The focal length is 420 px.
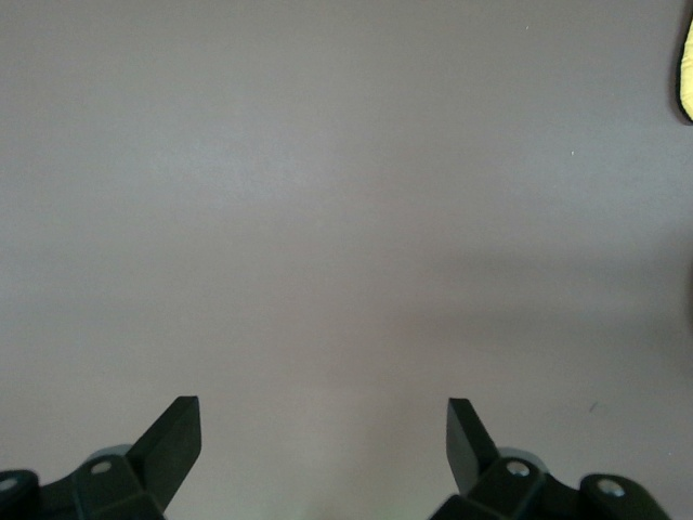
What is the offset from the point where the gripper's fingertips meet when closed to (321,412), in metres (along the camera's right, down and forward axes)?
(-0.035, 0.169, 0.492)

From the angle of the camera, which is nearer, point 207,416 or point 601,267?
point 601,267

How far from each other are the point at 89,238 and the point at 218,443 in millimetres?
379

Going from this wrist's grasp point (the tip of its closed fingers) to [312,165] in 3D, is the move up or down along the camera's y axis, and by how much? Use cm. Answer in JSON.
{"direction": "up", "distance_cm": 20.5}

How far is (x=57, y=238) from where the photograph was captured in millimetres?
639

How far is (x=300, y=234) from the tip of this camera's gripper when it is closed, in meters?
0.471

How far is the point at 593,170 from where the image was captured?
58.6 centimetres

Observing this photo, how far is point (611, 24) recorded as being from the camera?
1.832 ft

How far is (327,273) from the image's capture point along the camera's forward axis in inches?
24.61

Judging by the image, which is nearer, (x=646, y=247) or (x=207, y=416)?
(x=646, y=247)

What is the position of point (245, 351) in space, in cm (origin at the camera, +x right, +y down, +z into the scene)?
(-16.2, 13.4, 64.9)

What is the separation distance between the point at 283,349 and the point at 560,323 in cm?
41.7

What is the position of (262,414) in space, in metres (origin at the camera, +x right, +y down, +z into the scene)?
(-0.138, 0.237, 0.662)

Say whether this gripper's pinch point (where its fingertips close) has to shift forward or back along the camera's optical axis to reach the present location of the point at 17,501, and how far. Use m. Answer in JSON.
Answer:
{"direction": "back", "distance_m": 0.071}

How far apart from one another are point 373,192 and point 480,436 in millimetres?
506

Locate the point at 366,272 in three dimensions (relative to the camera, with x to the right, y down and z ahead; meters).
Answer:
(0.025, 0.012, 0.622)

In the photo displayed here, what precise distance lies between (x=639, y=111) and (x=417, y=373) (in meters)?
0.483

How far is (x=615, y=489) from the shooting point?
0.095 meters

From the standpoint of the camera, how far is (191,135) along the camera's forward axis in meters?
0.607

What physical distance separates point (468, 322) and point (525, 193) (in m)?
0.203

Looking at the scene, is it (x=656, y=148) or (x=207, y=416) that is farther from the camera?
(x=207, y=416)

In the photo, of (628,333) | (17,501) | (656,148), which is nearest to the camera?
(17,501)

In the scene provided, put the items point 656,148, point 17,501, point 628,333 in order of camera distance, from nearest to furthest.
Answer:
point 17,501 → point 656,148 → point 628,333

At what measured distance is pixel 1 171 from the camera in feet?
2.061

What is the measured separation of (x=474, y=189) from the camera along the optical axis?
1.959 ft

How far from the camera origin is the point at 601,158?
1.913ft

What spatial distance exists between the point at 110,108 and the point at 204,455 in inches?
21.80
